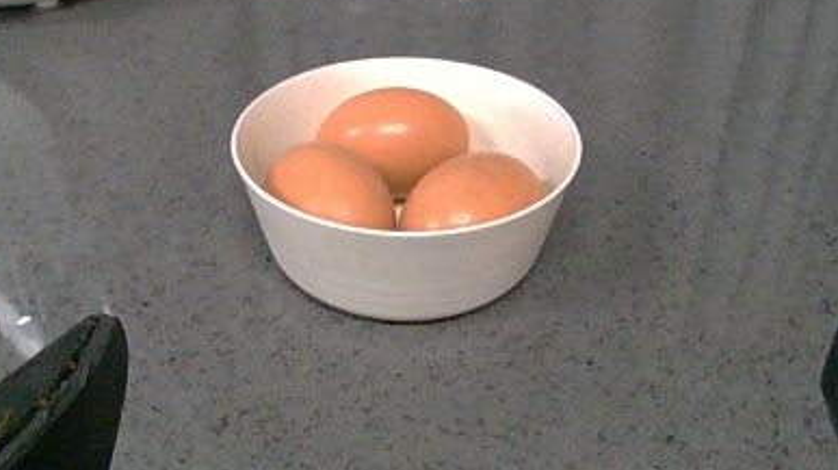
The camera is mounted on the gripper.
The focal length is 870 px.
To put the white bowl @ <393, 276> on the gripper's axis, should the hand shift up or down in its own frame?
Go down.

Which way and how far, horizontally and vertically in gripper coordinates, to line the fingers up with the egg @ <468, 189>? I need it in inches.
It's 0.6 inches right and 3.0 inches down.

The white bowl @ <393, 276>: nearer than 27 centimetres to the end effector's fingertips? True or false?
True.

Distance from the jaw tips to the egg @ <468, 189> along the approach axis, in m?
About 0.153 metres, forward only.

